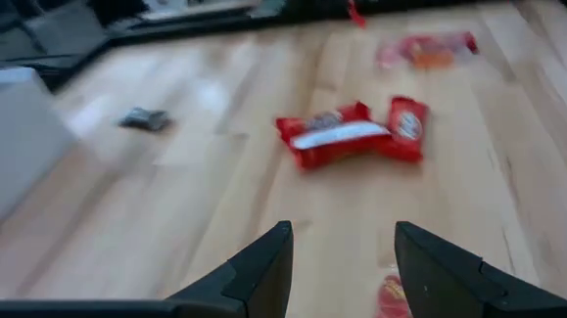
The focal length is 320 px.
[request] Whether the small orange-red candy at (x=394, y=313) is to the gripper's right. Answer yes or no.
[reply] yes
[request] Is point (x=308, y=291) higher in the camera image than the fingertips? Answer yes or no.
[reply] no
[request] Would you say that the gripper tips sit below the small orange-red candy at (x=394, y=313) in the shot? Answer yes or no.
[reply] no
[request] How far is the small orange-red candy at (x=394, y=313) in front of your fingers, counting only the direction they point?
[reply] roughly 4.3 centimeters
